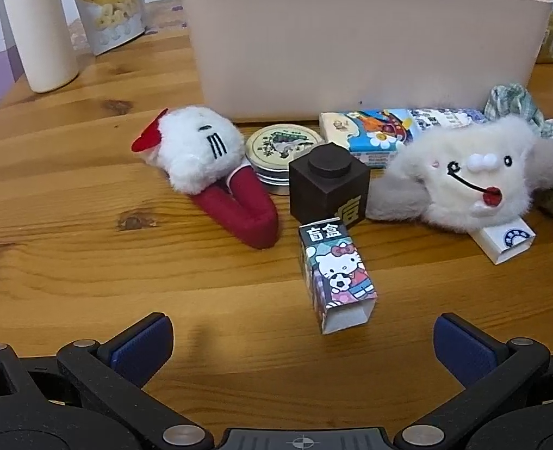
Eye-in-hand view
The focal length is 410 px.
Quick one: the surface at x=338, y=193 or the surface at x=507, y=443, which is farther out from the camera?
the surface at x=338, y=193
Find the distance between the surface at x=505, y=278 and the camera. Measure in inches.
7.9 inches
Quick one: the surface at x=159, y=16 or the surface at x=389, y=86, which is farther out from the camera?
the surface at x=159, y=16
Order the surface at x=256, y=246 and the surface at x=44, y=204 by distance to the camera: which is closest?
the surface at x=256, y=246
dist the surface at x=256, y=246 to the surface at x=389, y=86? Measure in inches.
6.1 inches
